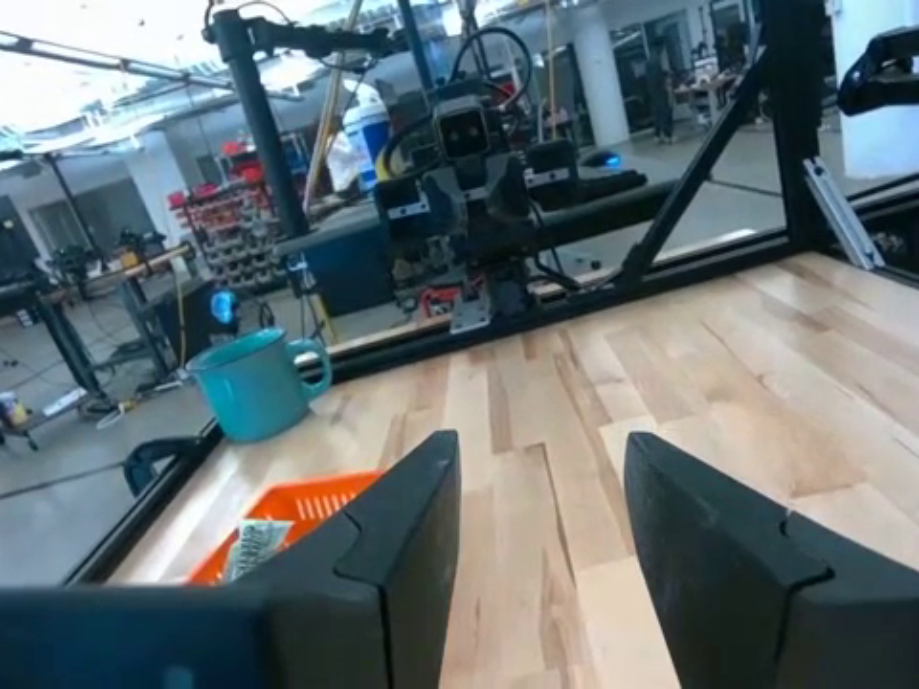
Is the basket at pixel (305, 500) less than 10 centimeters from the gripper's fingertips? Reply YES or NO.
NO

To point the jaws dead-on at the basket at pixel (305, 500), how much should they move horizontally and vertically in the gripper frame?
left: 12.1 centimeters / down: 15.6 centimeters

